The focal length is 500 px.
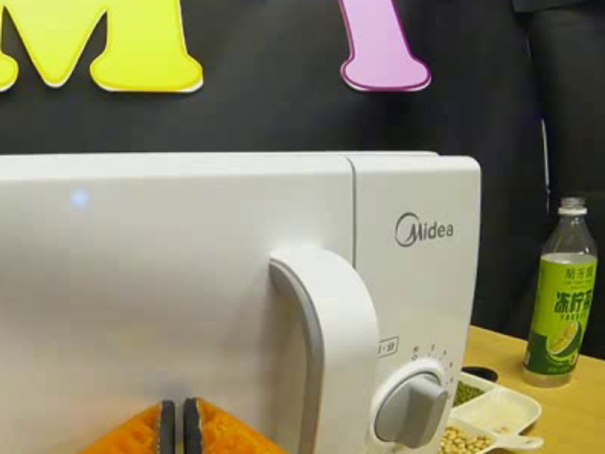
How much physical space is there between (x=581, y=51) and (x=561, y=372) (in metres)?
0.724

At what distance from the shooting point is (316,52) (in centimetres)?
65.8

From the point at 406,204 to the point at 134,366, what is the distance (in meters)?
0.109

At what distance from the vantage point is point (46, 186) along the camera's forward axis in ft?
0.367

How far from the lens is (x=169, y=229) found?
0.429ft

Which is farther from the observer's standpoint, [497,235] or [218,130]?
[497,235]

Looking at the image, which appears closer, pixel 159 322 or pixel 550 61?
pixel 159 322

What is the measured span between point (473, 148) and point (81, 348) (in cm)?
82.2

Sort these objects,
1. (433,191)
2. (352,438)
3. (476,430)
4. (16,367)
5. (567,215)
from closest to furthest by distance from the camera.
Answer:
(16,367) → (352,438) → (433,191) → (476,430) → (567,215)

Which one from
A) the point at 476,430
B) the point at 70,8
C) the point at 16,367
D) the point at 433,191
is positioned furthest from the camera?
the point at 70,8

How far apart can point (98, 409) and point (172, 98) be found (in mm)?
513

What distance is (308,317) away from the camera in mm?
132

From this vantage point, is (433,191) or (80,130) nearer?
(433,191)

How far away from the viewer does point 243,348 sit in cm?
14.7

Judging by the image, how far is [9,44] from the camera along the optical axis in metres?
0.457

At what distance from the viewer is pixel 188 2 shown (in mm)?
576

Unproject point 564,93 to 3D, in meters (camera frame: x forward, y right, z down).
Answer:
(0.845, 0.542, -0.279)

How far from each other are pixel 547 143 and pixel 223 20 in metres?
0.705

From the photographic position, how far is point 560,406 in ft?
1.243

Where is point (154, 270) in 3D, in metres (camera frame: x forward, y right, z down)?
(0.130, -0.040, 0.014)

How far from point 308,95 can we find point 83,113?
30.5cm

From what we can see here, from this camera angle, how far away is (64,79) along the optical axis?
0.497m

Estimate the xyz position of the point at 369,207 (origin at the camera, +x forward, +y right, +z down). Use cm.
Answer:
(16.4, 2.3, -0.7)
